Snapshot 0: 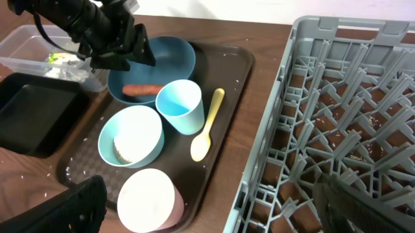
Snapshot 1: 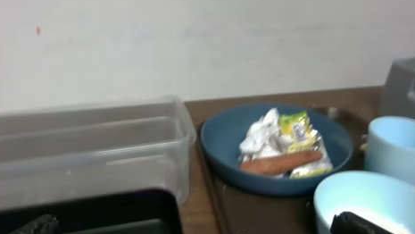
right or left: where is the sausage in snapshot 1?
Right.

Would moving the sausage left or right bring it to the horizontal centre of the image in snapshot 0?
Right.

